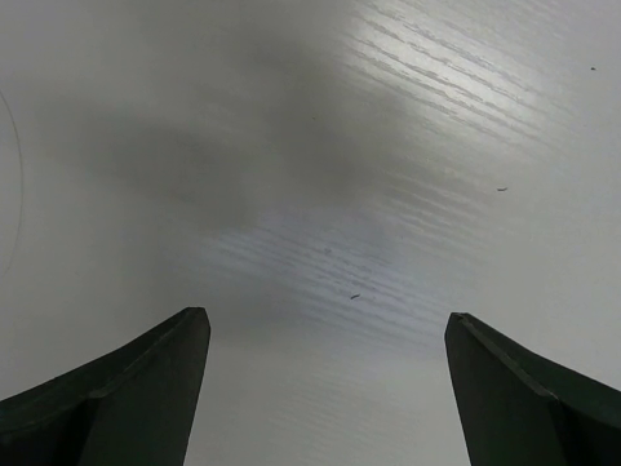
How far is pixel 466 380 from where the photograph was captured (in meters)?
0.125

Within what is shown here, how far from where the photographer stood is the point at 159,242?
7.37 inches

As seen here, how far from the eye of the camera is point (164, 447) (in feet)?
0.371

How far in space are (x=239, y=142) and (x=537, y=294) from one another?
0.418ft

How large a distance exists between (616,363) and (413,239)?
0.108 m

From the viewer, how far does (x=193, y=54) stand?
16.4cm

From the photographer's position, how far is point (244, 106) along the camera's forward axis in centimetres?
17.0

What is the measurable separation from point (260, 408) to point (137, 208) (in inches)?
3.86

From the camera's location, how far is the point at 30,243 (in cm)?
18.8

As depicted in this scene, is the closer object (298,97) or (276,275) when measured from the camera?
(298,97)

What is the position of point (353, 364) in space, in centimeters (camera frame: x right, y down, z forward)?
(1.8, 5.4, 20.7)

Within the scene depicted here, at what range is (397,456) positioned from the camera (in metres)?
0.225

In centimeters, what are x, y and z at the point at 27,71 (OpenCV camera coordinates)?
(-9.0, -5.1, 16.6)

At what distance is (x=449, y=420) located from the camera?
0.218 metres

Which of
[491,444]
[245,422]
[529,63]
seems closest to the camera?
[491,444]

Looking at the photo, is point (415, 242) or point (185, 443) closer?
point (185, 443)

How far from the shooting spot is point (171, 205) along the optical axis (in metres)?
0.182

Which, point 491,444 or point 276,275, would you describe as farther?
point 276,275

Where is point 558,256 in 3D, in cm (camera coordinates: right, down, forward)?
(9.5, 0.9, 18.9)

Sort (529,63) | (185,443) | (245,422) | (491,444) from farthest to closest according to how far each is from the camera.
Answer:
(245,422), (529,63), (185,443), (491,444)

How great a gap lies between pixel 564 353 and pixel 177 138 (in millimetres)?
174

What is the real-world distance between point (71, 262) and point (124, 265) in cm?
1.9

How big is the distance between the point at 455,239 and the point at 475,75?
5.8 cm
